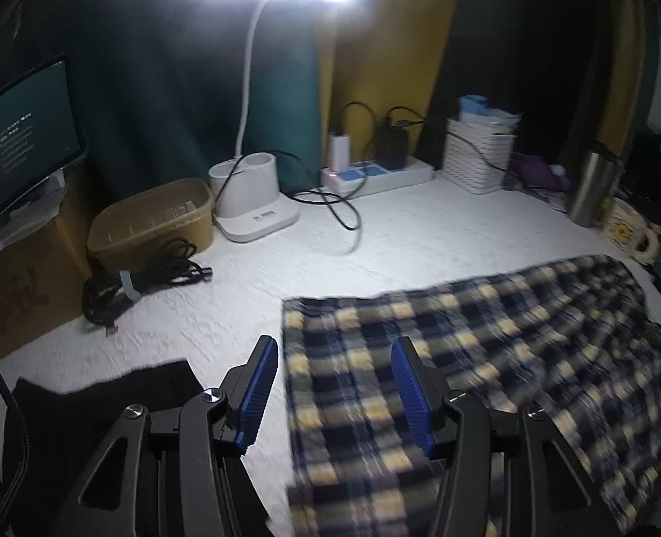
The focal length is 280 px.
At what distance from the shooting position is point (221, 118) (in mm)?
283

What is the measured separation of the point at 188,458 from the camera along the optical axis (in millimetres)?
48

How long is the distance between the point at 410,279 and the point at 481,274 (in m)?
0.09

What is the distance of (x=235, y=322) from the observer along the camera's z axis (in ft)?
0.76

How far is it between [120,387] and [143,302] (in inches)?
4.25

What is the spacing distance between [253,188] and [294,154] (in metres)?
0.08

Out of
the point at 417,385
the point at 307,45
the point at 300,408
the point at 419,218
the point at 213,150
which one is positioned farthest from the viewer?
the point at 419,218

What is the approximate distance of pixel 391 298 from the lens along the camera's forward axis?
0.797ft

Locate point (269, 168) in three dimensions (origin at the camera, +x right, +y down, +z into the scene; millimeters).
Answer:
(-79, -129, 331)

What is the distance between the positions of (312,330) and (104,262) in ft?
0.78

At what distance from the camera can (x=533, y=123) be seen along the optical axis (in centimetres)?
47.7

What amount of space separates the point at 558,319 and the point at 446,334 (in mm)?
135

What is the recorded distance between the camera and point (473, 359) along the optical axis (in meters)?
0.19

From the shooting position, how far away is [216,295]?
254mm

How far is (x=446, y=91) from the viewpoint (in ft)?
1.18

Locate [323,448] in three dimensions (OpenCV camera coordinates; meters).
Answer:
(-0.005, 0.117, 0.151)

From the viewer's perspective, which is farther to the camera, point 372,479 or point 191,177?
point 191,177

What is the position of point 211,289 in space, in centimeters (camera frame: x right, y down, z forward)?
(-12.0, 2.1, 25.8)

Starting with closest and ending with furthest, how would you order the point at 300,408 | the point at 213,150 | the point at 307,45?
1. the point at 300,408
2. the point at 307,45
3. the point at 213,150

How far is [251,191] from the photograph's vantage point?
32.9cm

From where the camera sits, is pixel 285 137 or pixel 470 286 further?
pixel 285 137

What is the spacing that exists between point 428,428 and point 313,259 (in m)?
0.24

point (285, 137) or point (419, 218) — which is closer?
point (285, 137)
